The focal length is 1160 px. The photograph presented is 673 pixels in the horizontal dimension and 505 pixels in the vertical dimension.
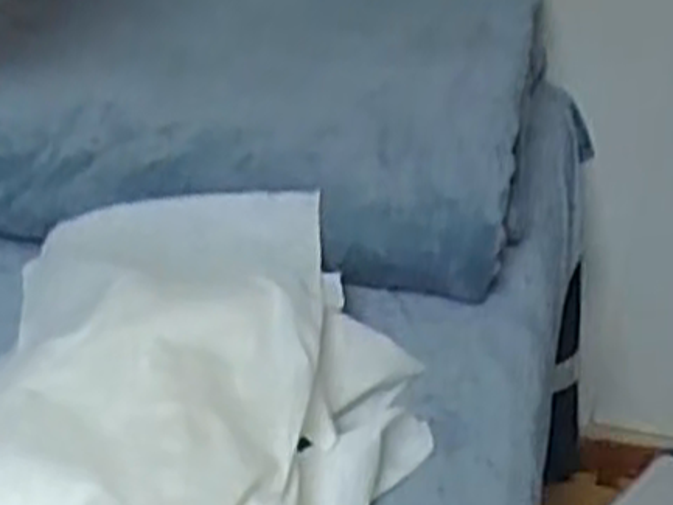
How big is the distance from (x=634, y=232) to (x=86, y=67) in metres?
0.778

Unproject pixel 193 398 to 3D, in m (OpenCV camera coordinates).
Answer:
(-0.101, 0.104, 0.813)

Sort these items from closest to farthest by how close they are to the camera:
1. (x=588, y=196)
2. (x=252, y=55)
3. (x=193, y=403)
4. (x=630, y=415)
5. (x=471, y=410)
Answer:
(x=193, y=403) < (x=471, y=410) < (x=252, y=55) < (x=588, y=196) < (x=630, y=415)

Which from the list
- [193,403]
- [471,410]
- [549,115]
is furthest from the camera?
[549,115]

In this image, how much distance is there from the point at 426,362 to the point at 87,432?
329 millimetres

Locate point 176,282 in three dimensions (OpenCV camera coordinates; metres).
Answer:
(-0.128, 0.024, 0.916)

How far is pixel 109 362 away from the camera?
83.8 centimetres

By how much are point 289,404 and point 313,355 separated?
0.160 feet

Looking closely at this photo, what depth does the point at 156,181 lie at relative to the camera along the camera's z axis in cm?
100.3

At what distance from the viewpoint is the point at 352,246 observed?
3.331ft

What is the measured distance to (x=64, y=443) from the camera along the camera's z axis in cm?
77.8

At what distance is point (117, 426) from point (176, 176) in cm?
27.9

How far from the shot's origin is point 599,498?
5.101 ft

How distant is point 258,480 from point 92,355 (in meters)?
0.172

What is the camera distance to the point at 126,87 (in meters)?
1.171

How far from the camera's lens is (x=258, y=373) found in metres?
0.845

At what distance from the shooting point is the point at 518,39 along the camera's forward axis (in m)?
1.202

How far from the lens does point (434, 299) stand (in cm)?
103.7

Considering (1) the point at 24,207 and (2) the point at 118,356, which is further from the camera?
(1) the point at 24,207

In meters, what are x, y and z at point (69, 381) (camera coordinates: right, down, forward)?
(-0.195, 0.094, 0.828)

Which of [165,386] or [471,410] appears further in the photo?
[471,410]

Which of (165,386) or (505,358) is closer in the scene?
(165,386)

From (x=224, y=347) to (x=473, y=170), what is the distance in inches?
11.37
